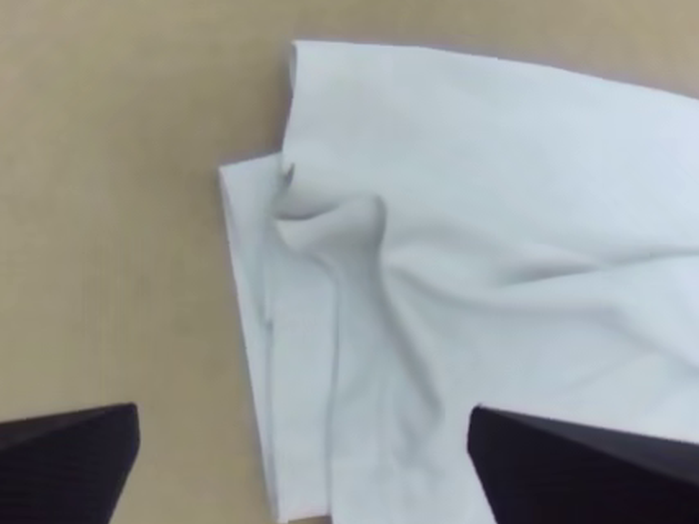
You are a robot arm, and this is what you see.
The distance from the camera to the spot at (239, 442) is 226 mm.
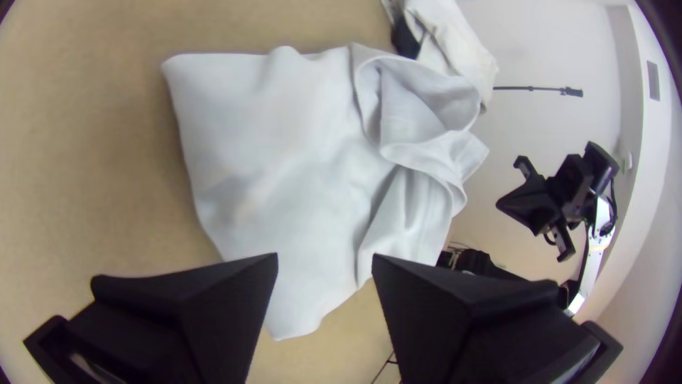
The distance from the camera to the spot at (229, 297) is 62 mm.
